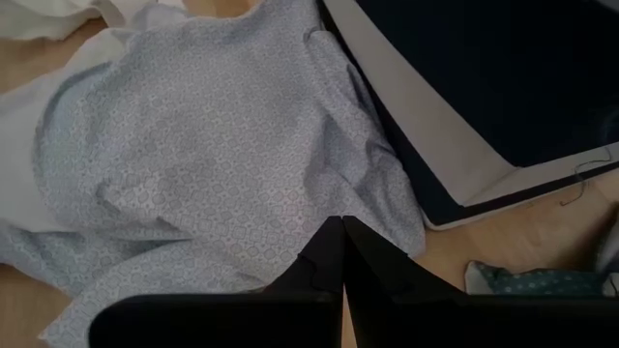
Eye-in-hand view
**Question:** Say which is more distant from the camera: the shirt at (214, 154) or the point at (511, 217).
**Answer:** point at (511, 217)

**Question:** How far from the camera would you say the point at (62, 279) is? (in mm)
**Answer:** 241

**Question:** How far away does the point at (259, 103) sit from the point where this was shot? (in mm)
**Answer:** 274

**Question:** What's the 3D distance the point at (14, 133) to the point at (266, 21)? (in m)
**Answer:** 0.233

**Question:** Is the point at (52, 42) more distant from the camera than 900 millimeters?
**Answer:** No.

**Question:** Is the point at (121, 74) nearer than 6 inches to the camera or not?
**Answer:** No.

